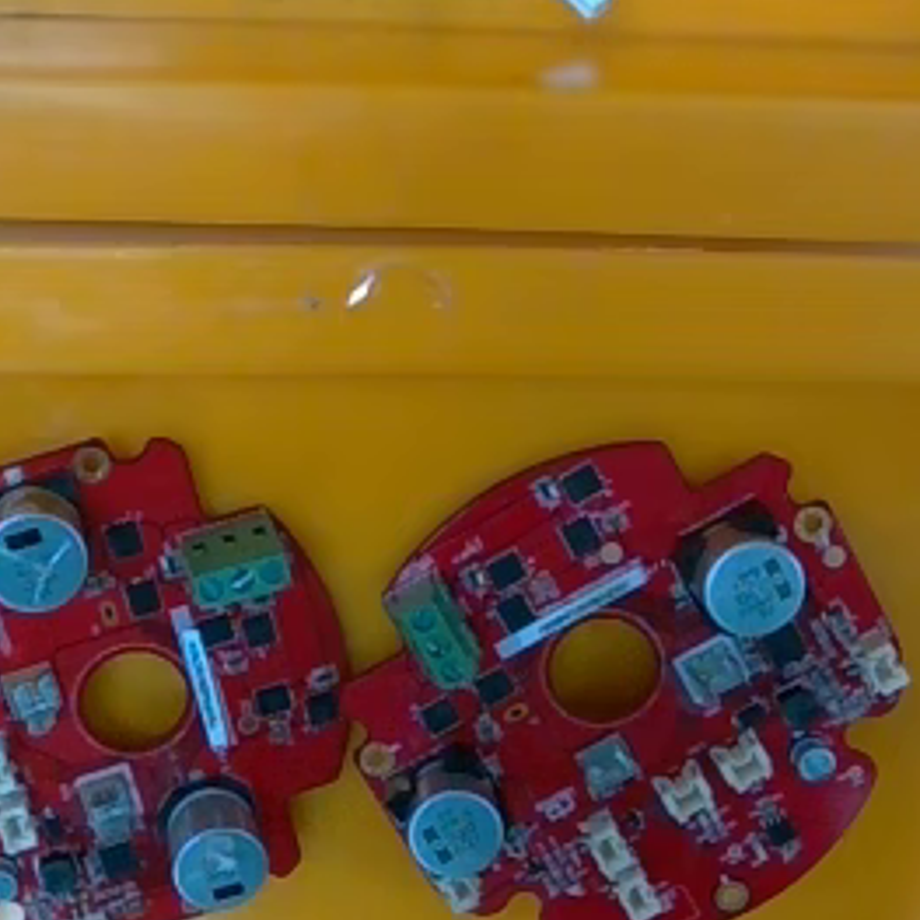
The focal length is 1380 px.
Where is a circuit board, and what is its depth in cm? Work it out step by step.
Location: (760, 631)
Opposite edges: (389, 815), (865, 577)
Apparent span = √((865 − 389)² + (815 − 577)²) = 532 px
Physical span ≈ 9.1 cm
Depth = focal length × physical span ÷ apparent span = 1380 × 9.1 ÷ 532 = 23.6 cm
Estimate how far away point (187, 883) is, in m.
0.233
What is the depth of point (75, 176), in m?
0.148
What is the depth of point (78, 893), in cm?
24.3
